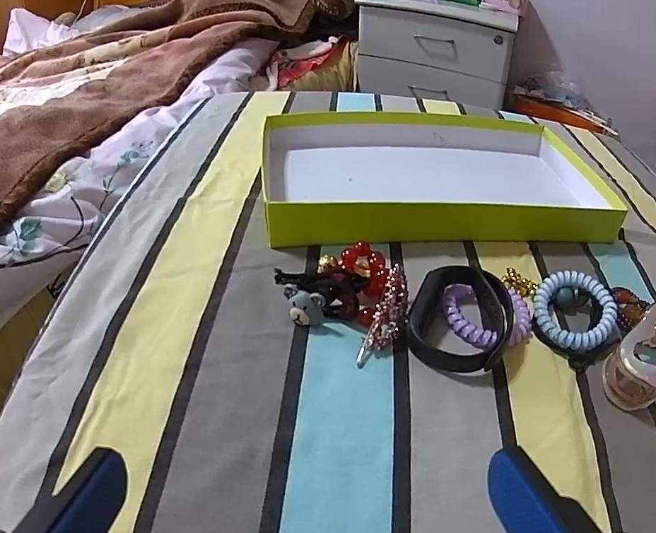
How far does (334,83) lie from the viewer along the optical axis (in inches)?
40.88

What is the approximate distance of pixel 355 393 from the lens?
0.646 ft

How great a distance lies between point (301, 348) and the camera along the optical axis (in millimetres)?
217

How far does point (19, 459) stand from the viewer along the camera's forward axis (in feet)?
0.503

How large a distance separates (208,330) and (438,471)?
0.445 ft

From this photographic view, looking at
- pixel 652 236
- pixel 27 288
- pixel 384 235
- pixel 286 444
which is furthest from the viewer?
pixel 27 288

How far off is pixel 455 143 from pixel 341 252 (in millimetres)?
201

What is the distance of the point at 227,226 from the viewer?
0.961 feet

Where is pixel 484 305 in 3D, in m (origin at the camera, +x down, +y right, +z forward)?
(0.021, 0.090, 0.238)

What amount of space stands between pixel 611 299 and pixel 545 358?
6.1cm

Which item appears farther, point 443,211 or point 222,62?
point 222,62

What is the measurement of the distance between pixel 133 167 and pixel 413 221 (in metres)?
0.406

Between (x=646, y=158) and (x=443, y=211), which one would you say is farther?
(x=646, y=158)

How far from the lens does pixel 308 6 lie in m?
1.068

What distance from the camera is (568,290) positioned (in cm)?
24.0

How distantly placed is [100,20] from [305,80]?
1102mm

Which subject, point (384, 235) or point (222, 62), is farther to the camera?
point (222, 62)

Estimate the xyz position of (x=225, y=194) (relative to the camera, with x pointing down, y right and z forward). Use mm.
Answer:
(-56, -78, 324)

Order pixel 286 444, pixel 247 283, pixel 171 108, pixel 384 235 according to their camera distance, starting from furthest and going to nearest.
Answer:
pixel 171 108, pixel 384 235, pixel 247 283, pixel 286 444

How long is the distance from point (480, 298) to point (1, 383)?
0.542 meters

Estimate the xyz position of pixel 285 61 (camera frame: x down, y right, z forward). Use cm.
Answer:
(-50.1, -9.6, 96.7)

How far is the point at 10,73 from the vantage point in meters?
1.071

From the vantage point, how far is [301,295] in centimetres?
21.9
